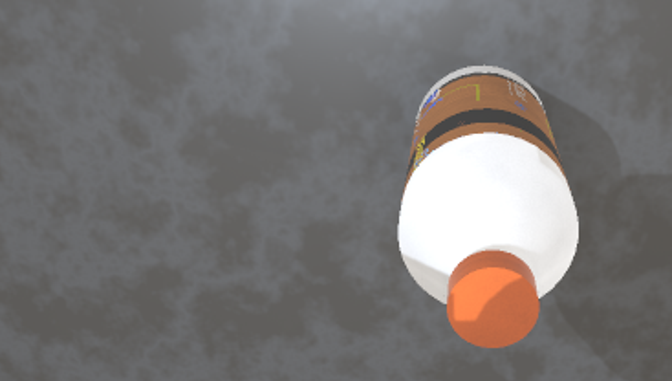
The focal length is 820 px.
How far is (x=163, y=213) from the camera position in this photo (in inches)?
18.80

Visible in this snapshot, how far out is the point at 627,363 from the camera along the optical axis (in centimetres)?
47.2

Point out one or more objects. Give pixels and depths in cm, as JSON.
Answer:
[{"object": "bottle", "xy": [486, 204], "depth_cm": 28.4}]

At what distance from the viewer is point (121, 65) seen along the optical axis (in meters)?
0.45

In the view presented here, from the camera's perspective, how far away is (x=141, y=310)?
1.652 feet

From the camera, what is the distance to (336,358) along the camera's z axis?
498 mm

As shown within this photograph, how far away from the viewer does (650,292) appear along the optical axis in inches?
17.83

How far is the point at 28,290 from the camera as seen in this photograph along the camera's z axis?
1.669 feet

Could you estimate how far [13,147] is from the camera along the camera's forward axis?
1.560 ft
